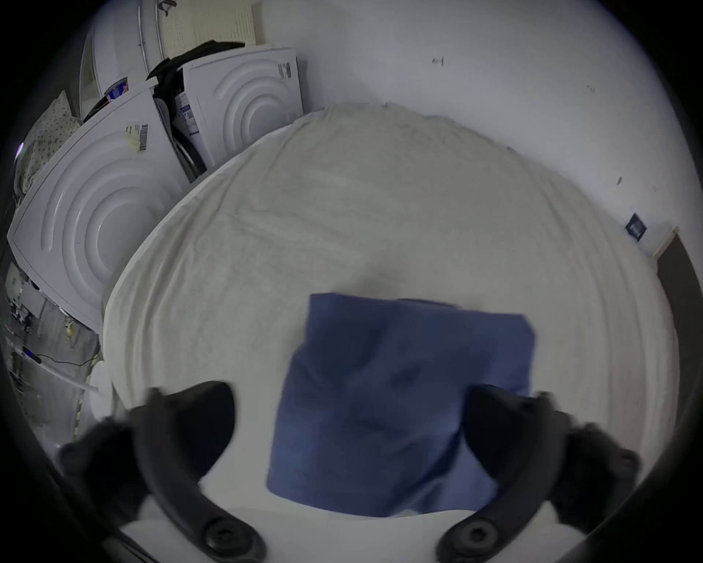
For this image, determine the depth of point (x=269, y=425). 14.9 cm.
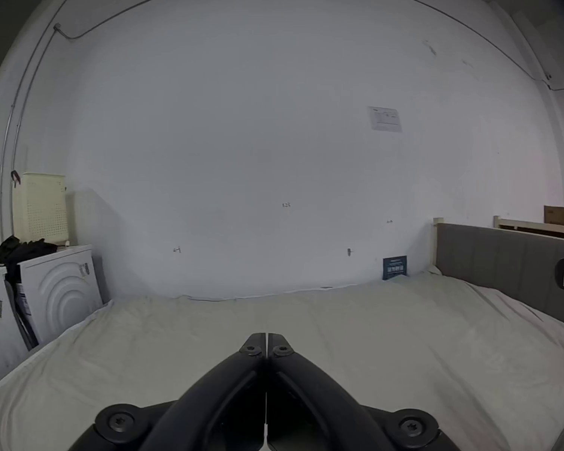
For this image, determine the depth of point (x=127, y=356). 47.3 cm.
